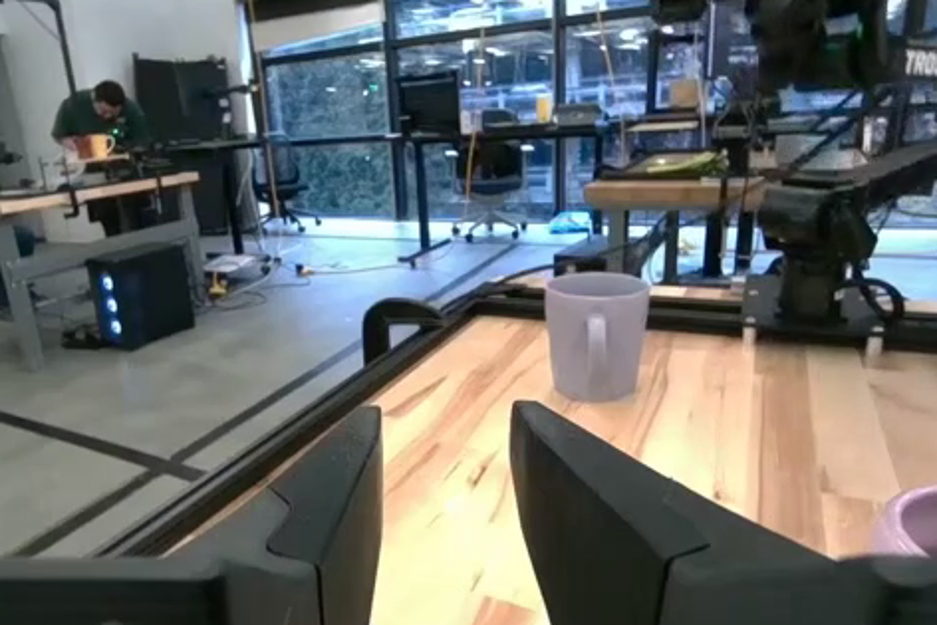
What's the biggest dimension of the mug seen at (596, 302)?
about 4.9 inches
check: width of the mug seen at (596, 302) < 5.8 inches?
yes
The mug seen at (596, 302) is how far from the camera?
about 21.6 inches
